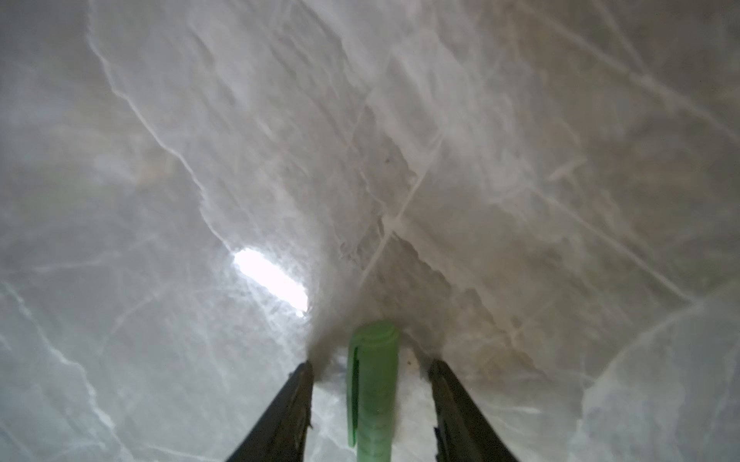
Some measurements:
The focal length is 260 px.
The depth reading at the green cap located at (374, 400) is 9 centimetres.
